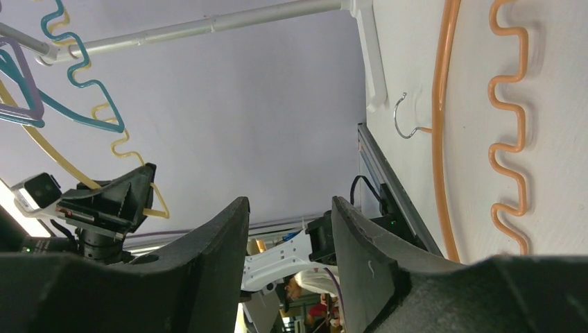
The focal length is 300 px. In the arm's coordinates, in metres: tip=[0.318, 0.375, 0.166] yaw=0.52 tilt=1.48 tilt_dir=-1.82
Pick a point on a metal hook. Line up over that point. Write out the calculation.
Metal hook: at (417, 128)
Going straight down, the gripper lands: right of the picture
Offset right in the picture ~ -0.019 m
Offset up in the picture ~ -0.193 m
Picture right, in the arm's axes = (cos(yaw), sin(yaw)) = (cos(0.52), sin(0.52)) = (0.868, 0.497)
Picture up, in the arm's axes = (-sin(yaw), cos(yaw)) = (-0.497, 0.868)
Move = offset right * picture right + offset up * picture up = -0.019 * (0.868, 0.497) + (-0.193) * (-0.497, 0.868) = (0.079, -0.177) m
Target = tip + move = (0.318, 0.375) + (0.079, -0.177) = (0.397, 0.198) m
Length of the move = sqrt(0.079**2 + (-0.177)**2) = 0.194 m
Already lined up (within 0.02 m)? 0.194 >= 0.02, so no
